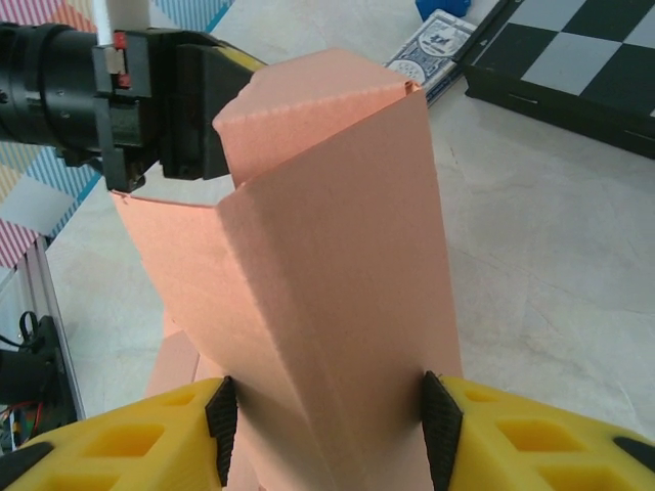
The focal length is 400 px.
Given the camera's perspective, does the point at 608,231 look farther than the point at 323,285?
Yes

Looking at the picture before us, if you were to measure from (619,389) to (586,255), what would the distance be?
3.05 inches

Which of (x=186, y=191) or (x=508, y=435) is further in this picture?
(x=186, y=191)

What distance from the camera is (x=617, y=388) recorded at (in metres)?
0.212

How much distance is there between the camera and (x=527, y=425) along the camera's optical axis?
0.069m

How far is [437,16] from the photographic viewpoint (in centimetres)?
36.0

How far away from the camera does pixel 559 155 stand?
0.900 ft

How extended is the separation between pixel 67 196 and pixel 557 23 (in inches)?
29.80

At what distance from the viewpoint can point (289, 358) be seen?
6.7 cm

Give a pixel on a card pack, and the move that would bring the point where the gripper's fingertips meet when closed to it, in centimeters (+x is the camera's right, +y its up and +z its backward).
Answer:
(434, 46), offset (9.6, 21.0, -25.6)

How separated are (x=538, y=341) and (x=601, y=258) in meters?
0.062

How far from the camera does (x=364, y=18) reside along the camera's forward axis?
44.8 cm

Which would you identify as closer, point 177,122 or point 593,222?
point 177,122

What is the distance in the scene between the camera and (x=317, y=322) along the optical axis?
0.068 metres

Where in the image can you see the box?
(338, 256)

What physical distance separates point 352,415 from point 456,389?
22 millimetres

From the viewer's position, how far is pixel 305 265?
2.54 inches

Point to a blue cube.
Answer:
(442, 4)

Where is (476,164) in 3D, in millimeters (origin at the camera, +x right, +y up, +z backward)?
(117, 63, -306)

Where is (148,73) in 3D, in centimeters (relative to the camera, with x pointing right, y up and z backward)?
(-7.0, 7.0, -16.0)
